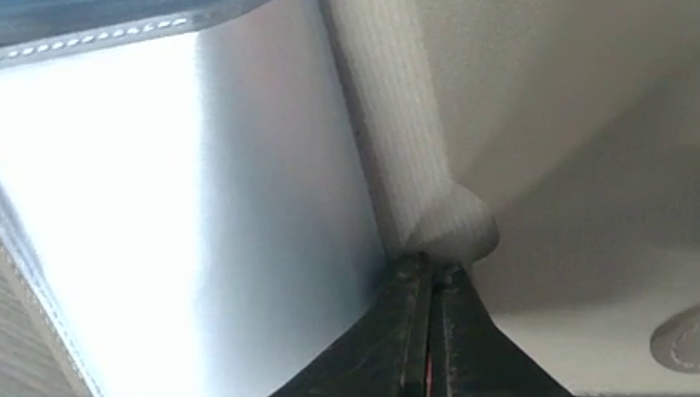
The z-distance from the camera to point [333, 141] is 12.1 centimeters.
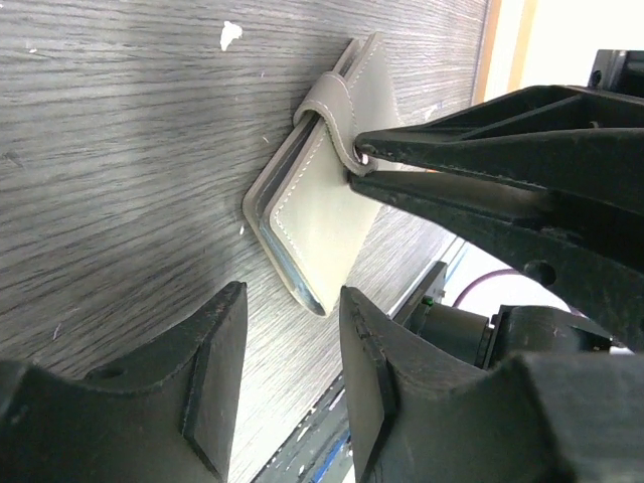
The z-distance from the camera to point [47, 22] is 8.2 centimeters.
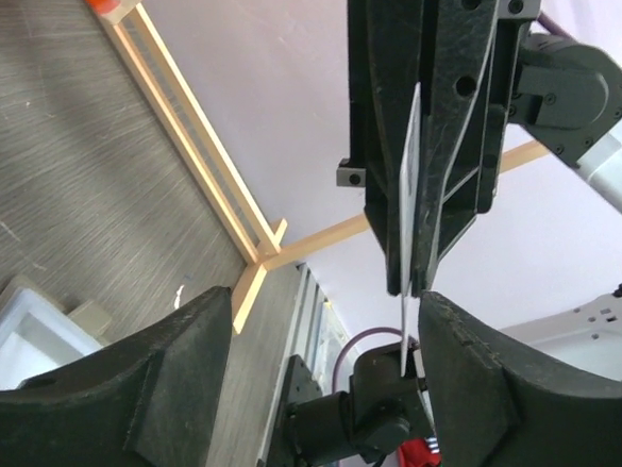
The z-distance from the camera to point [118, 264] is 34.0 centimeters.
